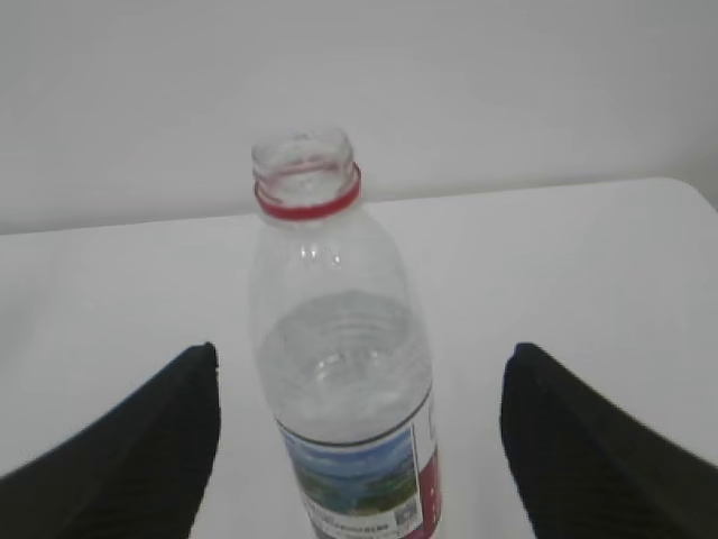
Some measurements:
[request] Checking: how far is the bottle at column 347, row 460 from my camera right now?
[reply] Roughly 0.190m.
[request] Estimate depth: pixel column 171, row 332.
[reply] The depth is 0.419m.
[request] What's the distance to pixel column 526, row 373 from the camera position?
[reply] It's 0.104m away.
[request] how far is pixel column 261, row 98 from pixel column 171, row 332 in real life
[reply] 0.215m or so.
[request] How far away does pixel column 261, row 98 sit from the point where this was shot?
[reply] The depth is 0.486m.
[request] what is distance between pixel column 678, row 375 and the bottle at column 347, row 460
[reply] roughly 0.244m
